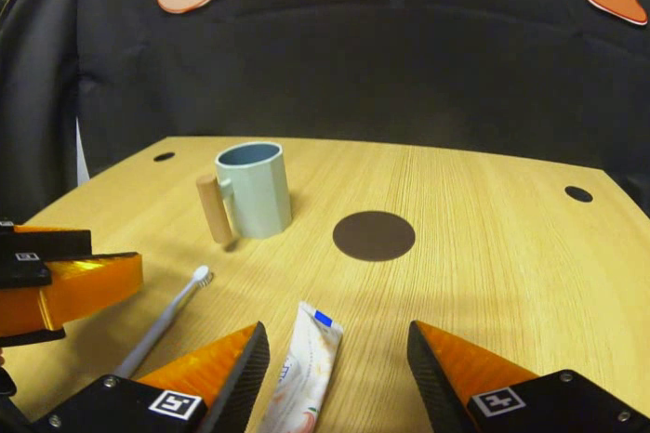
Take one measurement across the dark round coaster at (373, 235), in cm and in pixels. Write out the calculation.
Physical size ≈ 9.1 cm
Edge pixels: (333, 236), (415, 236)
Size in the image = 415 − 333 = 82 px
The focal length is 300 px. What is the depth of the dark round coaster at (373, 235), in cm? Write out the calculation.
Depth = focal length × physical size / size in the image = 300 × 9.1 / 82 = 33.3 cm
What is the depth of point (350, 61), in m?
0.473
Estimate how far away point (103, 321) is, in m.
0.215
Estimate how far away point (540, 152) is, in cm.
45.7
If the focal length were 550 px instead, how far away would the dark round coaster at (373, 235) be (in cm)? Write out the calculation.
Depth = focal length × physical size / size in the image = 550 × 9.1 / 82 = 61.0 cm
